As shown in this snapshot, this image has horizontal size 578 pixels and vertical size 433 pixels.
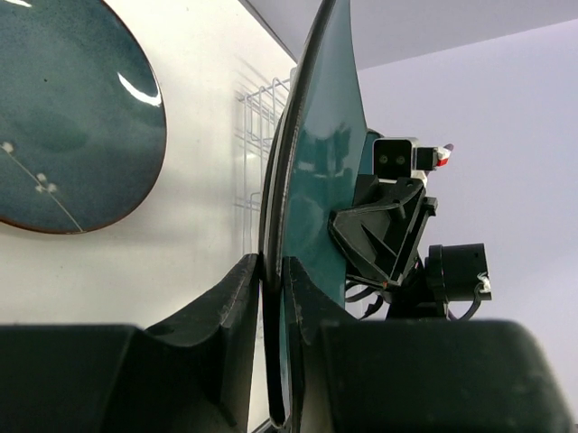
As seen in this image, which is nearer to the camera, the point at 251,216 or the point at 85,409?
the point at 85,409

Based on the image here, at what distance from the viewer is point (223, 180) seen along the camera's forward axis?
513mm

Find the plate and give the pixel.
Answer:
[318,153]

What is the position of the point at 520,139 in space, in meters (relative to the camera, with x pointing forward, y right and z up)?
(0.710, 0.479, 0.169)

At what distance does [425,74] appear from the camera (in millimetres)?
805

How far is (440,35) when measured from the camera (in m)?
0.73

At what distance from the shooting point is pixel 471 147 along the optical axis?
750 millimetres

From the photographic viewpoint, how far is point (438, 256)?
351mm

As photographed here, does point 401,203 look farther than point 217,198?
No

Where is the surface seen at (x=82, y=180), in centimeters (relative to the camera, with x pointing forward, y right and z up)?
(29.8, -17.2, 3.5)

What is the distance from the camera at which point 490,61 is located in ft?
2.45

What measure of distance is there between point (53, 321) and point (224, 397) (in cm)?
29.0

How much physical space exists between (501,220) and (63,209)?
757mm

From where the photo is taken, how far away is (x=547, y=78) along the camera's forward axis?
69.6 cm

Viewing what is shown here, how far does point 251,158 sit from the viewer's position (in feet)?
1.92

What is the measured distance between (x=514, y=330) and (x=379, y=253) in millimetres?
253

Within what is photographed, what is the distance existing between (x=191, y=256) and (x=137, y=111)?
0.18 meters

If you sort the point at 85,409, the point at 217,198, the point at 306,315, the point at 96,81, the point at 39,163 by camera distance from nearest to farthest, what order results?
the point at 85,409 < the point at 306,315 < the point at 39,163 < the point at 96,81 < the point at 217,198
